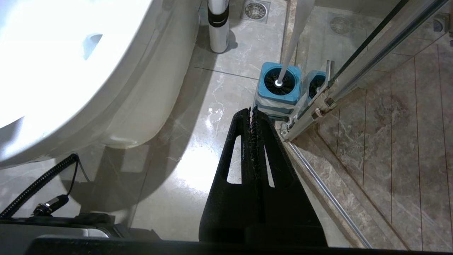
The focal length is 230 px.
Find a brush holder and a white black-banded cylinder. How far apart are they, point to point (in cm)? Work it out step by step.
Brush holder: pixel (279, 83), depth: about 57.1 cm
White black-banded cylinder: pixel (218, 24), depth: about 65.6 cm
Offset across the image: about 24.5 cm
Depth offset = 65.6 - 57.1 = 8.5 cm
Distance = sqrt(offset across the image^2 + depth offset^2) = sqrt(24.5^2 + 8.5^2) = 25.9 cm
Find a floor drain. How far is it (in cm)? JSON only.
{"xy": [254, 10], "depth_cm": 85.8}
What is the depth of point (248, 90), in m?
0.752
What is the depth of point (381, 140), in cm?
69.2
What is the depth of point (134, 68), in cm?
37.5
